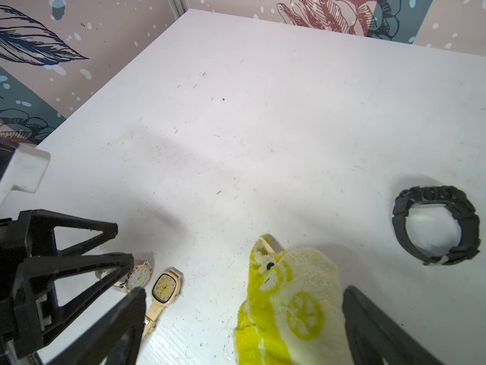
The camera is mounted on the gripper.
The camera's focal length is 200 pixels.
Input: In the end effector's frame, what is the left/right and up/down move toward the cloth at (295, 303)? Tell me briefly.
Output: It's 0.042 metres to the right and 0.077 metres down.
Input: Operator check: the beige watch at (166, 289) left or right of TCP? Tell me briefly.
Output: It's left for the beige watch at (166, 289).
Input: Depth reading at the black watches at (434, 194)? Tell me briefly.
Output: Close to 0.216 metres.
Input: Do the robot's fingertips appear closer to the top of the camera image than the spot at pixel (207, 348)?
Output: Yes.
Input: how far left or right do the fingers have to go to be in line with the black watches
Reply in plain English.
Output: 0.199 metres to the right to line up with the black watches.
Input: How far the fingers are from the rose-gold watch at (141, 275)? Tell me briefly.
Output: That's about 0.225 metres.
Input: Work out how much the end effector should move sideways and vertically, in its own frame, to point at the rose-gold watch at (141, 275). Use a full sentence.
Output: It's 0.135 metres to the left and 0.132 metres down in the gripper's frame.
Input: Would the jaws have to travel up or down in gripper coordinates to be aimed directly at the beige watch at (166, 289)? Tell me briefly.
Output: Go down.
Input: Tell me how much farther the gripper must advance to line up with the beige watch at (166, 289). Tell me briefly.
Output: 0.109 metres along the approach axis.
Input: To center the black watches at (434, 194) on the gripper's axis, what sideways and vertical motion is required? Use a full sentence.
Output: The gripper should go 0.199 metres to the right and 0.021 metres down.
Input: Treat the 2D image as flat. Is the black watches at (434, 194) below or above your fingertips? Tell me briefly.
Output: The black watches at (434, 194) appears above the fingertips in the 2D image.
